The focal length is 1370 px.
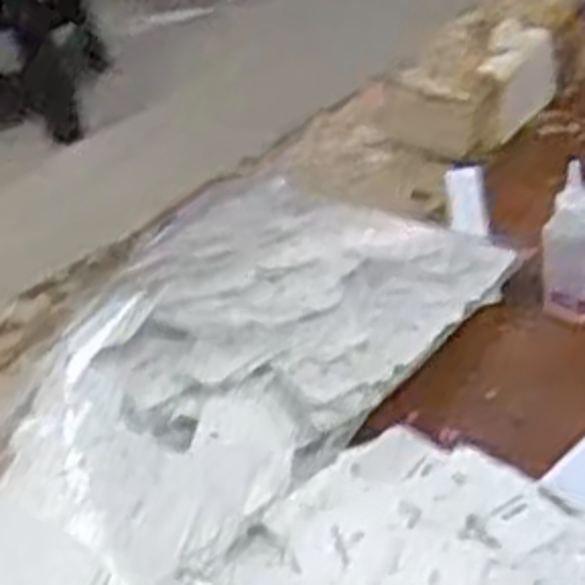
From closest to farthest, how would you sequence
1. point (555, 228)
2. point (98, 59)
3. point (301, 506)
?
point (301, 506), point (555, 228), point (98, 59)

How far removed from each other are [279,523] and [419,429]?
126mm

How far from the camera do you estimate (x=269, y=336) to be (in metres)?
0.942

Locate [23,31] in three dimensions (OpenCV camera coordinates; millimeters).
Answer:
(-504, -488, 2547)

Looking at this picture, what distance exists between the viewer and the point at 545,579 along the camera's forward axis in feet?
2.722

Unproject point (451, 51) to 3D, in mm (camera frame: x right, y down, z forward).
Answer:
(137, -206, 1160)

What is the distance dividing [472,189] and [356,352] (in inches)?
9.65

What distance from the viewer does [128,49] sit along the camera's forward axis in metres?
2.690

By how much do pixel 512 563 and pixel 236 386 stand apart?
0.713 feet

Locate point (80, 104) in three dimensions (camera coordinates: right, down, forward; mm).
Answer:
(-419, -371, 2696)

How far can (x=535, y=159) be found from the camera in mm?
1215

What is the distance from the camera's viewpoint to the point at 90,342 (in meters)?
0.953

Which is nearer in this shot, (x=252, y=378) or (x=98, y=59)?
(x=252, y=378)

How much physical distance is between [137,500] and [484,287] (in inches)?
12.45

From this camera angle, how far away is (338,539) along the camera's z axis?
843mm

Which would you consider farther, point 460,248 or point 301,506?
point 460,248

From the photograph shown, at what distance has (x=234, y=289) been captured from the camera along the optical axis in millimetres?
964

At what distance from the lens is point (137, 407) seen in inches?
36.73

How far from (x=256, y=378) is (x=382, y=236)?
0.549 ft

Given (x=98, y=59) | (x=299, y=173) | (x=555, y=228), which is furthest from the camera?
(x=98, y=59)

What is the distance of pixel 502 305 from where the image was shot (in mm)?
1022

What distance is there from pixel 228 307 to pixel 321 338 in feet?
0.223
